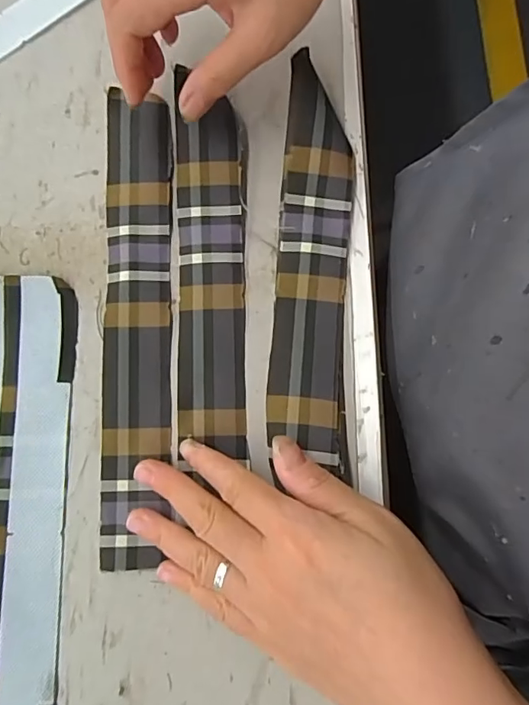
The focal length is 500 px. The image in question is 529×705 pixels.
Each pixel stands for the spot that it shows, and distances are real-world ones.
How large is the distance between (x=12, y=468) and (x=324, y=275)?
0.623ft

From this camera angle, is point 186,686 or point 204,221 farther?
point 204,221

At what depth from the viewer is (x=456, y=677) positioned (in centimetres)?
17.3

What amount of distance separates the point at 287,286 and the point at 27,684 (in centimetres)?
23.0

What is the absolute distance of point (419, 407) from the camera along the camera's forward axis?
9.59 inches

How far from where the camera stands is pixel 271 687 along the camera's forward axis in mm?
237

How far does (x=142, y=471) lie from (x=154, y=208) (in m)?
0.14

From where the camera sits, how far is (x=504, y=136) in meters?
0.22

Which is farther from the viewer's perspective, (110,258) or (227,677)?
(110,258)

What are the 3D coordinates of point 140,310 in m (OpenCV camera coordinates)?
(-0.068, -0.023, 0.265)

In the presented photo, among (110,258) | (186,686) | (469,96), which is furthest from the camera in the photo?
(469,96)

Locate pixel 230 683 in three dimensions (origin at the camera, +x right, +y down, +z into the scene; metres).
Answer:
(-0.017, 0.155, 0.235)

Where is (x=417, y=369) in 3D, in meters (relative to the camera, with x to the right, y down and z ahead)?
(0.074, 0.008, 0.249)

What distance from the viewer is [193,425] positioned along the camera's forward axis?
0.26 meters

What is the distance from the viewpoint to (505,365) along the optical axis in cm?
19.0

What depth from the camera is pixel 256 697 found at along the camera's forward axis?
0.23 metres

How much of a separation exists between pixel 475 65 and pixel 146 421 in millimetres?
618

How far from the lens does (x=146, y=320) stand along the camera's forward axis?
26.4cm

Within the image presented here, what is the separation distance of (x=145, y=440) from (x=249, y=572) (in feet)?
0.28

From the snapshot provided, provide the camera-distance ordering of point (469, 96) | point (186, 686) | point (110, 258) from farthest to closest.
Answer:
point (469, 96)
point (110, 258)
point (186, 686)

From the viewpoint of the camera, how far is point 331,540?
7.77 inches

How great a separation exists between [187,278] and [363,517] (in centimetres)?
15.0

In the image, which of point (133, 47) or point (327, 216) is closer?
point (133, 47)
